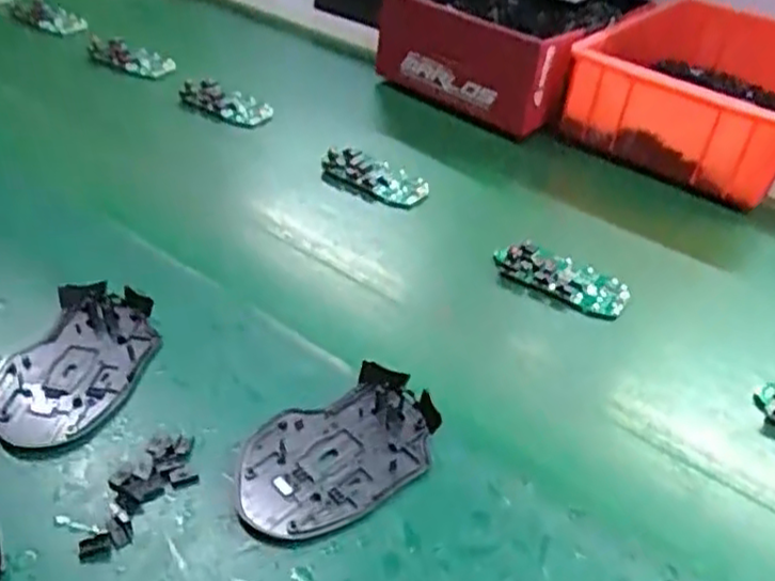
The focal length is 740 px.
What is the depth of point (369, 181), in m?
0.61
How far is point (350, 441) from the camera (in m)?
0.38
